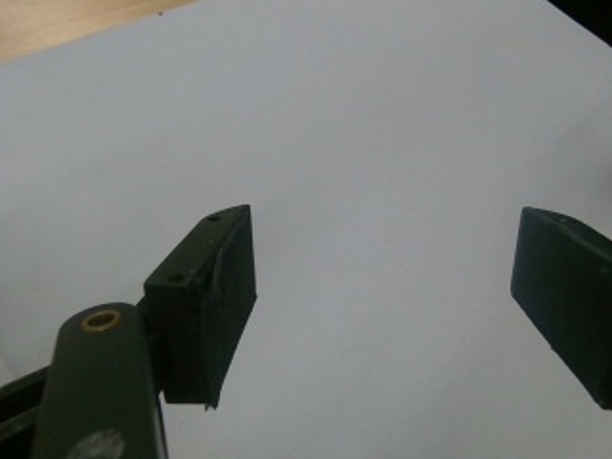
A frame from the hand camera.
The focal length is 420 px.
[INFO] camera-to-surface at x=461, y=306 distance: 10 inches
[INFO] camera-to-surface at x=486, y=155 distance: 12 inches
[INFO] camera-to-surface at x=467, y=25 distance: 16 inches
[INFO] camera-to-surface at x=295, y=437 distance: 8 inches
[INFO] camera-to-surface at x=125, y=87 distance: 11 inches
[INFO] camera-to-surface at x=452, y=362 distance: 9 inches
